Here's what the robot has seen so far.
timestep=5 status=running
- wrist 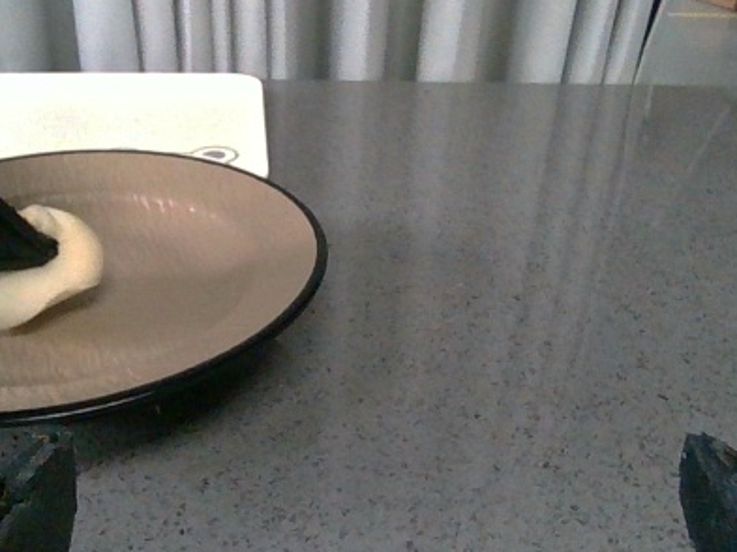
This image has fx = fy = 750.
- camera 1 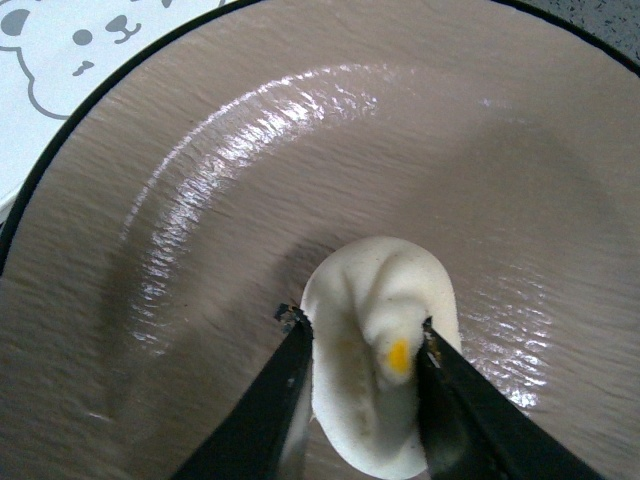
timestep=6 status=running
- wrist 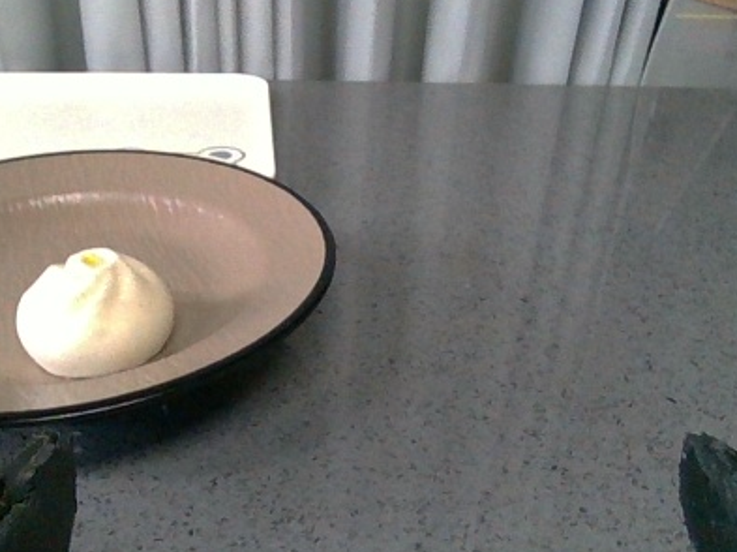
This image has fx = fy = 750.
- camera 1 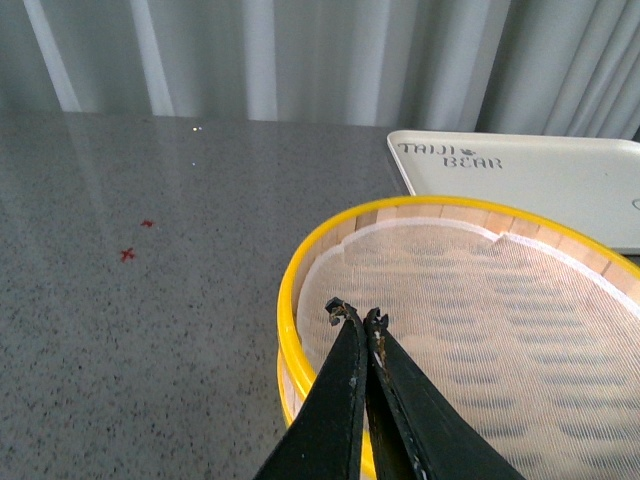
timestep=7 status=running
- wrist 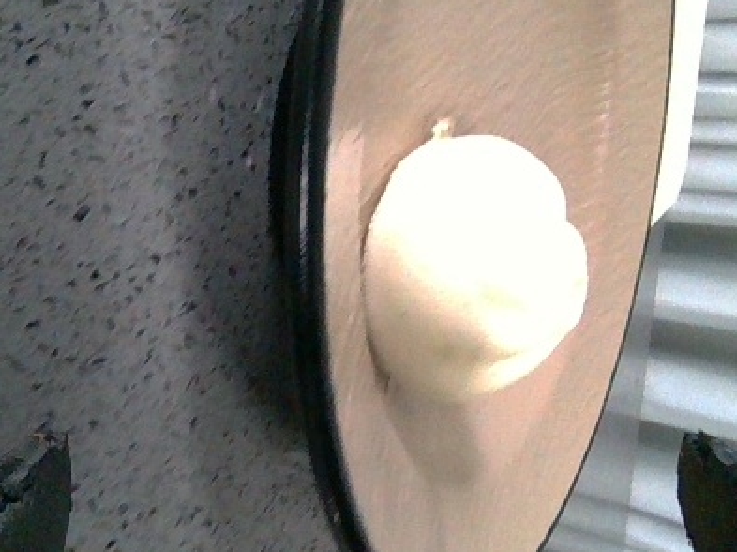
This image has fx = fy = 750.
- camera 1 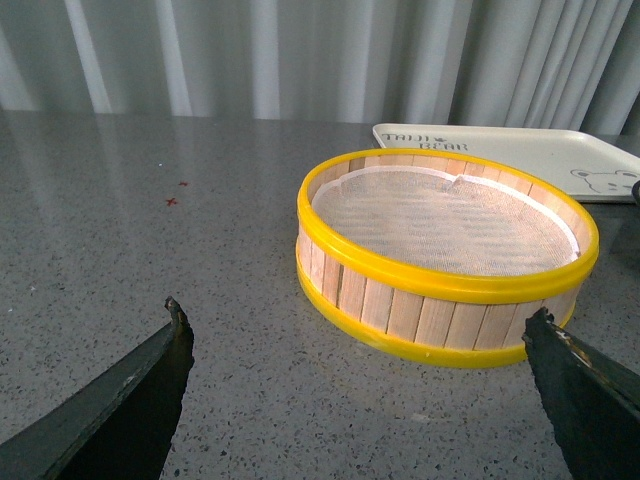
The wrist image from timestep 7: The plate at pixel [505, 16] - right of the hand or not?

yes

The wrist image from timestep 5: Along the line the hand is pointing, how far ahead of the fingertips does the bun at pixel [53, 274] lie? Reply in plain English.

The along-axis distance from the fingertips to the bun at pixel [53, 274] works out to 197 mm.

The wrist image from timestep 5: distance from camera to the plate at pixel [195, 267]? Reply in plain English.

Relative to the camera, the plate at pixel [195, 267] sits at a depth of 347 mm.

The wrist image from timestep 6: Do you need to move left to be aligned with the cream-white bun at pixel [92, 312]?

yes

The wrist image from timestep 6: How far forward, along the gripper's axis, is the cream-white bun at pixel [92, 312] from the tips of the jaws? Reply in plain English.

For the fingertips to be even with the cream-white bun at pixel [92, 312], the arm must advance 144 mm.

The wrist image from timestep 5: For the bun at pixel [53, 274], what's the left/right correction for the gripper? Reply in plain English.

To be in line with the bun at pixel [53, 274], the fingertips should slide 111 mm left.

